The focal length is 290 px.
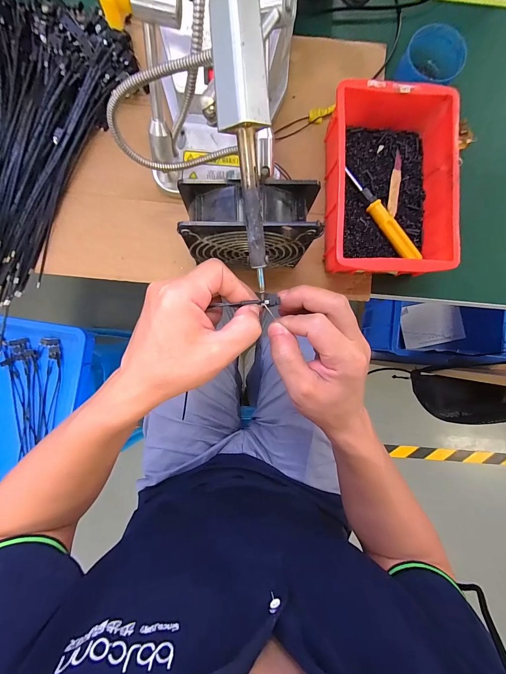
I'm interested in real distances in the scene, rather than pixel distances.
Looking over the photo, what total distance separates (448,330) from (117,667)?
1164 mm

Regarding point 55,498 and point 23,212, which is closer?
point 55,498

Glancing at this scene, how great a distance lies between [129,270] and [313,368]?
24.8cm

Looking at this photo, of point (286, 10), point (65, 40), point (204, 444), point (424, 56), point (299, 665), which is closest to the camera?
point (299, 665)

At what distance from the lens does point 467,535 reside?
141.2 cm

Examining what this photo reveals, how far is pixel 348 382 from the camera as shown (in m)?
0.236

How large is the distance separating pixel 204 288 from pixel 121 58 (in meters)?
0.323

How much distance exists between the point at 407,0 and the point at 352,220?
29.6 cm

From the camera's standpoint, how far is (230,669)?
161mm

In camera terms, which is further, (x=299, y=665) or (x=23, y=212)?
(x=23, y=212)

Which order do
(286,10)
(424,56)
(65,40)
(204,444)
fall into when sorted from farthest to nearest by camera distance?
(204,444), (424,56), (65,40), (286,10)

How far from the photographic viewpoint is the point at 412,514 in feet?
1.045

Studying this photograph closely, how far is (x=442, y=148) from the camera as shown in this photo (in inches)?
12.55

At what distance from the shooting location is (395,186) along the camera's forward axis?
34.5 cm

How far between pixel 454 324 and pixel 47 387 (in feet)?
4.018

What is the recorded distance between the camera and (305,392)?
0.790ft

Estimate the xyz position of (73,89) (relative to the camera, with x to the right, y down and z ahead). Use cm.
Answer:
(-20.1, -27.9, 32.3)

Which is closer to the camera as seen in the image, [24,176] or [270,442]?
[24,176]

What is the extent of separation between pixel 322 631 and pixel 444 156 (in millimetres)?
456

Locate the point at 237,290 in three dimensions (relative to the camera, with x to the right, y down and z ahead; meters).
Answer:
(-0.013, -0.038, 0.236)

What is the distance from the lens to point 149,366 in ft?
0.688

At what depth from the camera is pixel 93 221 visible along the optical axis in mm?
351

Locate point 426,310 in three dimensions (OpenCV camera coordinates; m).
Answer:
(0.627, -0.096, 1.037)
